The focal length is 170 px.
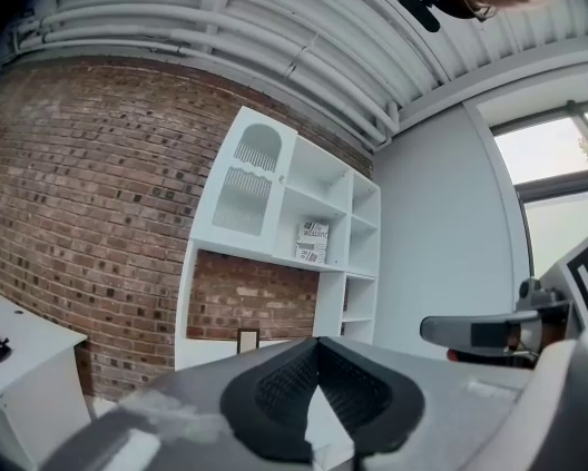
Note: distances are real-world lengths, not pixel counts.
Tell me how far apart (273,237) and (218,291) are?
17.00 inches

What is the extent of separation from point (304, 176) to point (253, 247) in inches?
26.56

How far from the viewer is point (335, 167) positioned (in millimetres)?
974

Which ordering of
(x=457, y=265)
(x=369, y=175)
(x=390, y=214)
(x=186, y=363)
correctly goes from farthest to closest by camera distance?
(x=369, y=175)
(x=390, y=214)
(x=457, y=265)
(x=186, y=363)

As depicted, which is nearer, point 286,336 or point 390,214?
point 286,336

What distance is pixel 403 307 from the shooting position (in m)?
0.956

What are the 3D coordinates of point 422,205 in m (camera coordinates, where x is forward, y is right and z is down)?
(1.036, 0.941, -0.241)

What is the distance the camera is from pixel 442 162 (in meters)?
0.946

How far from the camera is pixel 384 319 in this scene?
104.8 centimetres

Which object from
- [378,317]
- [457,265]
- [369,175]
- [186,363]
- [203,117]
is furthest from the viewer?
[369,175]

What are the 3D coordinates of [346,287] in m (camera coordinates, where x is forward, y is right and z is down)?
(1.097, 0.367, 0.365)

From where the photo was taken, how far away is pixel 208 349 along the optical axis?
64.3cm

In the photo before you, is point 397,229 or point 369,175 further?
point 369,175

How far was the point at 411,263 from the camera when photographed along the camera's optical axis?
39.62 inches

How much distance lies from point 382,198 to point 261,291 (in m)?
1.269

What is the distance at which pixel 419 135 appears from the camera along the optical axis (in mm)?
1162

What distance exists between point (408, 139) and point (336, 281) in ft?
4.850

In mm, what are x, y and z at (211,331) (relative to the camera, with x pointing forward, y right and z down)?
(732, -427, 471)

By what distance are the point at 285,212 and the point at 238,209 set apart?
0.391m

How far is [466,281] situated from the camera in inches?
26.07

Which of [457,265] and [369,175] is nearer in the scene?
[457,265]

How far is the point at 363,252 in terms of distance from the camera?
1041 millimetres

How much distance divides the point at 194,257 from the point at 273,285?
45.0 cm
